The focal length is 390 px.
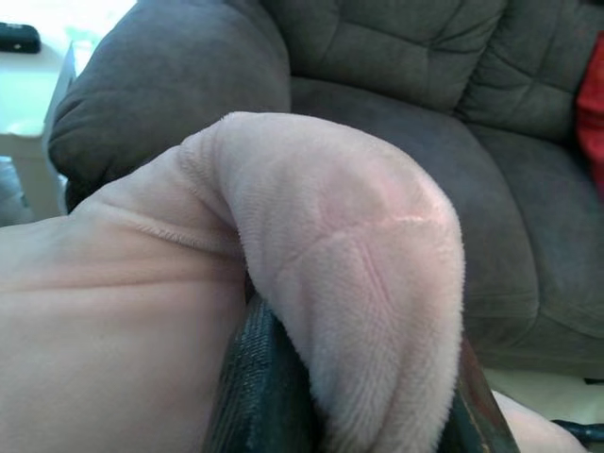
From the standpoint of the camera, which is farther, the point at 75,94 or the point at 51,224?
the point at 75,94

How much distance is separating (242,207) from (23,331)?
0.06 m

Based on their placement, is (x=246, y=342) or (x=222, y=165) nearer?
(x=246, y=342)

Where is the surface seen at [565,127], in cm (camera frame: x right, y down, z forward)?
(67.1, -24.2, 96.6)

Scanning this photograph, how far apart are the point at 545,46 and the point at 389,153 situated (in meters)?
1.07

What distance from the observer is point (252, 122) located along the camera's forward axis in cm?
8.6

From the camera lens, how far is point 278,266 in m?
0.06

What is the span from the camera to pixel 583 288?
2.194 ft

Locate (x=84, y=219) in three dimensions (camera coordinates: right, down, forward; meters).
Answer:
(-0.062, -0.001, 0.105)

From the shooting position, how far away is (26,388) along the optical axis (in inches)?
3.13

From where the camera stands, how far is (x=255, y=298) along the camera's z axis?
0.07 meters

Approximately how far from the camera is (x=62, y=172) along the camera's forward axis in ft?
1.19

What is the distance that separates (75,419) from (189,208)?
0.05 m

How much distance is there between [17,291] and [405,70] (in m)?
0.89

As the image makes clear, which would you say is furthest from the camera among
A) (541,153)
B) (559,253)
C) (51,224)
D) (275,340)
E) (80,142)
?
(541,153)

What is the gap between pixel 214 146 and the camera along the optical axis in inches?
3.63

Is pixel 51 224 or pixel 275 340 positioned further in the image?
pixel 51 224

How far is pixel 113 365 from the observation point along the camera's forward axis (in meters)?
0.08

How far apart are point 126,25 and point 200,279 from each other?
50.0 cm

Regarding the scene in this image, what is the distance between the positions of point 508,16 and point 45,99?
0.98 meters

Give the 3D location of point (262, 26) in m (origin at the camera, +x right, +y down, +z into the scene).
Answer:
(-0.078, -0.363, 0.701)

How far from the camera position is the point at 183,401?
0.08 m

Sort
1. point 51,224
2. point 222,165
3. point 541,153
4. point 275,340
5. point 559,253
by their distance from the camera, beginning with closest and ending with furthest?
point 275,340 → point 222,165 → point 51,224 → point 559,253 → point 541,153
